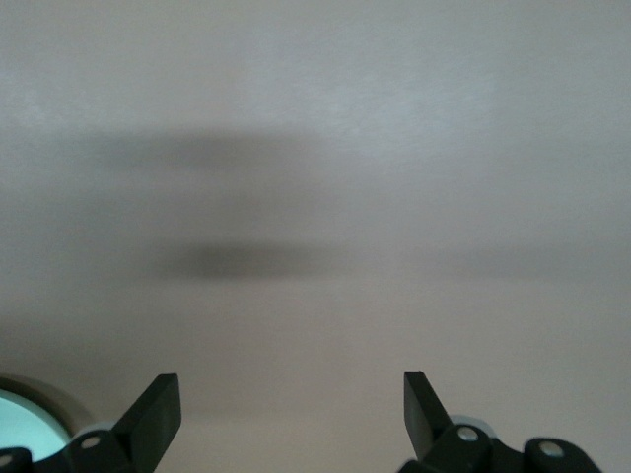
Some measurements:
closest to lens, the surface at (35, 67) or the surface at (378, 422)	the surface at (35, 67)
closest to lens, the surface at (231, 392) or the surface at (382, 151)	the surface at (382, 151)
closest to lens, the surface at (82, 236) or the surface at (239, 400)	the surface at (82, 236)
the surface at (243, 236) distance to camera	33.9 centimeters
